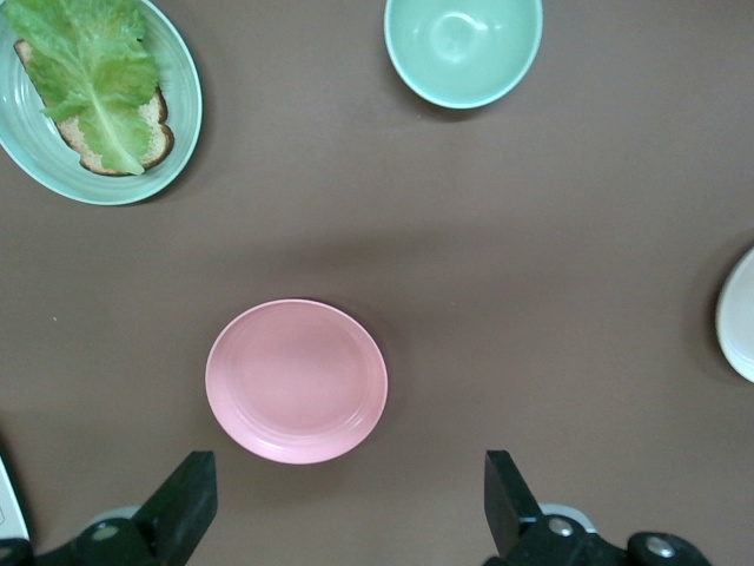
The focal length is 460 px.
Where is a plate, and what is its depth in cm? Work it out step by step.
Position in the image: (297, 374)
Edge pixels: (206, 382), (387, 382)
Size in the image = 387 - 206 = 181 px
Actual size ≈ 19.8 cm
Distance = focal length * actual size / size in the image = 460 * 19.8 / 181 = 50.3 cm
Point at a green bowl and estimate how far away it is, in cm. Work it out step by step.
Position in the image: (462, 52)
Edge pixels: (389, 54), (535, 54)
Size in the image = 535 - 389 = 146 px
Actual size ≈ 12.8 cm
Distance = focal length * actual size / size in the image = 460 * 12.8 / 146 = 40.3 cm
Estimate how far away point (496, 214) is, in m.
0.481
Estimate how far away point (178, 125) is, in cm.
44.4
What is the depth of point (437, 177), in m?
0.469
